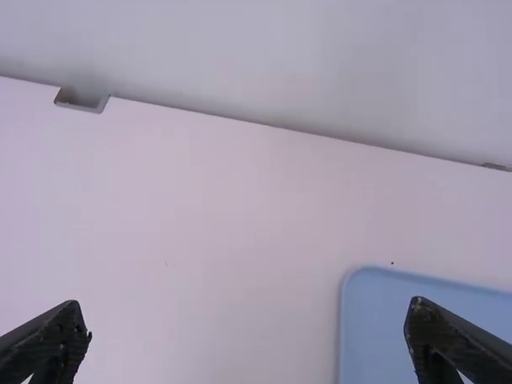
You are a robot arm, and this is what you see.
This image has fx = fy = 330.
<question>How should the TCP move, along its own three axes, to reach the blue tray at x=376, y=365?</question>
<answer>right by 127mm, down by 214mm and forward by 145mm</answer>
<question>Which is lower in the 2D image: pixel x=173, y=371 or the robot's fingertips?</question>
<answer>pixel x=173, y=371</answer>
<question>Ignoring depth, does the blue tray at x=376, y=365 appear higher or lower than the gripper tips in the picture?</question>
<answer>lower</answer>
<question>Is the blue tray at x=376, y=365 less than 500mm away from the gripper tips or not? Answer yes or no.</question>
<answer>yes</answer>
